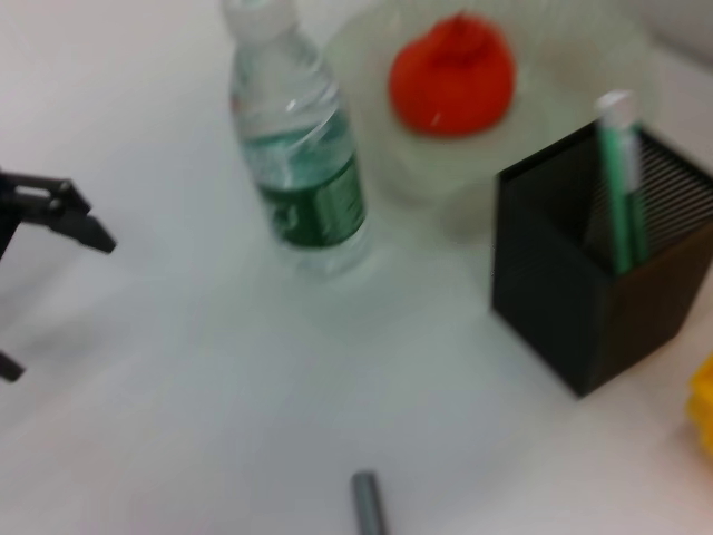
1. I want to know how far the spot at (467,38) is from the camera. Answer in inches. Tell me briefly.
It's 17.2 in away.
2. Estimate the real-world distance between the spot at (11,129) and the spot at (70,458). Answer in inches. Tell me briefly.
Approximately 12.3 in.
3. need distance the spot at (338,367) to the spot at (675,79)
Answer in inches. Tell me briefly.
12.6 in
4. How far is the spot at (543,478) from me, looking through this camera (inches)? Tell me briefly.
Approximately 12.8 in.
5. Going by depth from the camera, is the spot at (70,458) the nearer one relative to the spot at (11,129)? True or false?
true
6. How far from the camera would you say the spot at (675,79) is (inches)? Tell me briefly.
The camera is 19.0 in from the spot at (675,79).
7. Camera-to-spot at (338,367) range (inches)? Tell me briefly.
The depth is 14.8 in.
